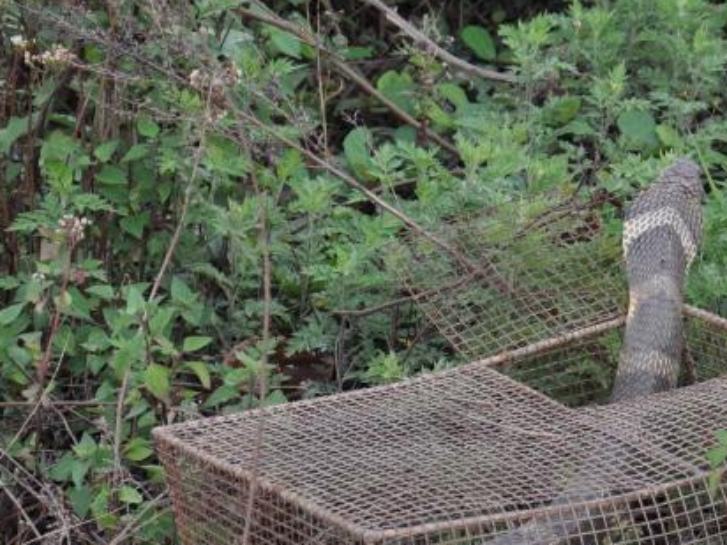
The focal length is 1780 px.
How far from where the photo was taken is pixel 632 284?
3814mm

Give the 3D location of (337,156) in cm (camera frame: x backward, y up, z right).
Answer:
(-508, 33, -7)

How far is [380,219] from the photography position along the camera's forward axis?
13.8 feet

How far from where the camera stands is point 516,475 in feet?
10.1

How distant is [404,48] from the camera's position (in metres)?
5.23

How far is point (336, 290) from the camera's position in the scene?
413 centimetres

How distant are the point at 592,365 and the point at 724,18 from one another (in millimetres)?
1737

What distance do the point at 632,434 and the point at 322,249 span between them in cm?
133

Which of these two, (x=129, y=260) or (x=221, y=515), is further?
(x=129, y=260)

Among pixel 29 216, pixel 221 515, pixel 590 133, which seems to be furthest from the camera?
pixel 590 133

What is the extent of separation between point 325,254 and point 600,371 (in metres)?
0.78

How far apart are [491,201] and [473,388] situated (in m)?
0.83

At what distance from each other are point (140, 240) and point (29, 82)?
0.57m

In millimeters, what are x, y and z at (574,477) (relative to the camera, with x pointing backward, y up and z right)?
(-3055, -353, 364)

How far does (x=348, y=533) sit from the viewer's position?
2868 millimetres

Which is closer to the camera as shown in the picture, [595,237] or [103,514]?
[103,514]

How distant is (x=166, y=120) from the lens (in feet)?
13.9

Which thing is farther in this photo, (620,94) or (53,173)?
(620,94)

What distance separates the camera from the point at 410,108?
5304 mm

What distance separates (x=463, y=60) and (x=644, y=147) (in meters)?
1.00

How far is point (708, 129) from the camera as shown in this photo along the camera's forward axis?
4.66 m

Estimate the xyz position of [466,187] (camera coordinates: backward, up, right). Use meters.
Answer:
(-4.21, 0.20, 0.24)

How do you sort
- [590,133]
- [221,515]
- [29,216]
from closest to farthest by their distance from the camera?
[221,515] < [29,216] < [590,133]
